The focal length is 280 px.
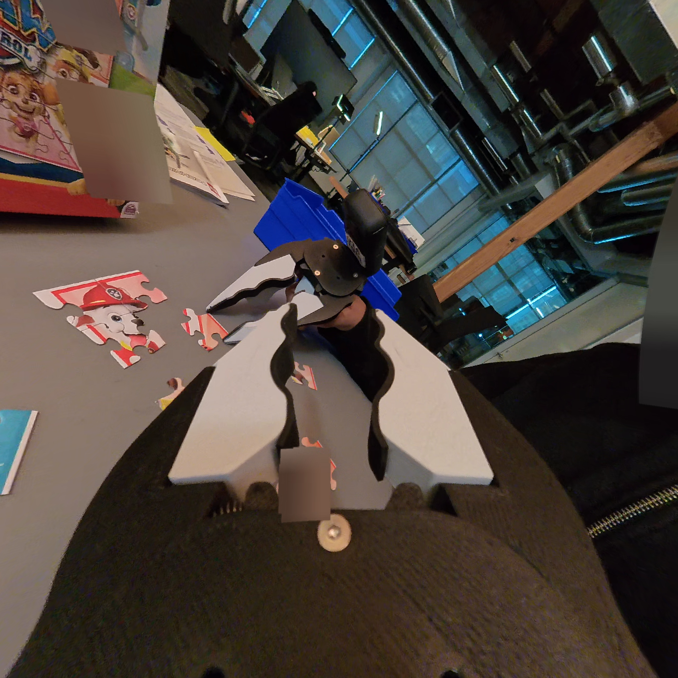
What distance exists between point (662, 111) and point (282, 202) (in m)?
3.335

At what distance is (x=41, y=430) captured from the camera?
13.8 centimetres

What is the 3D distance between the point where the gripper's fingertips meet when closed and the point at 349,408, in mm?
245

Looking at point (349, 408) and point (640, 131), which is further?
point (640, 131)

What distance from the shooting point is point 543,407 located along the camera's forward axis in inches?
12.11

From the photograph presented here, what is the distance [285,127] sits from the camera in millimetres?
2152

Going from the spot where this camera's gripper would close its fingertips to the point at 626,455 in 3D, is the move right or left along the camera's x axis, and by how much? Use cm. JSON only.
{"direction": "right", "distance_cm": 24.1}

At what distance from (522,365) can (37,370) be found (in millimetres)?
481

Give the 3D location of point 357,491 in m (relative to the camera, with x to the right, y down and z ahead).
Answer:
(0.018, 0.154, 0.286)

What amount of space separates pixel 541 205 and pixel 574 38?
1780mm

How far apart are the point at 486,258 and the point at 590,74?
6.971ft

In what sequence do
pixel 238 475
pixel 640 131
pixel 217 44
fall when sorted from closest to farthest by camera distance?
1. pixel 238 475
2. pixel 217 44
3. pixel 640 131

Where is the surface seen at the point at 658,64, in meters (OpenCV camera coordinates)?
(1.931, -1.656, 1.718)

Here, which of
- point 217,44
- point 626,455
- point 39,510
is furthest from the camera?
point 217,44

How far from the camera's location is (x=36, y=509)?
0.401 ft

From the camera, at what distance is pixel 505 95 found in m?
3.514

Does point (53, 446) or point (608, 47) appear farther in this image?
point (608, 47)

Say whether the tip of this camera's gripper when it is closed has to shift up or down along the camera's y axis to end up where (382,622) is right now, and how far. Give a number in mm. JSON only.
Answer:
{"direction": "down", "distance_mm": 55}

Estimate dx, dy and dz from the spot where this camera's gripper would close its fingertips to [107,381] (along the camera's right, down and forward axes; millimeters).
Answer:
(-141, 41, 21)

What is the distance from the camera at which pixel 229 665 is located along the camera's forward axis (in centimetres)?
3.7

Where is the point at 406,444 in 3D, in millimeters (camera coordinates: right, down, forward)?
(17, 26, 70)

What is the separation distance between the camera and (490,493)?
0.198 feet

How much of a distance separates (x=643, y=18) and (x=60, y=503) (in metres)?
3.074

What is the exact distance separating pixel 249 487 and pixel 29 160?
0.241 meters

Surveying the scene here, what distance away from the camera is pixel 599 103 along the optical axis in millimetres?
2876

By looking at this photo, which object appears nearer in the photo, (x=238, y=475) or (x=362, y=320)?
(x=238, y=475)

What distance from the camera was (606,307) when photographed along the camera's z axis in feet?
10.025
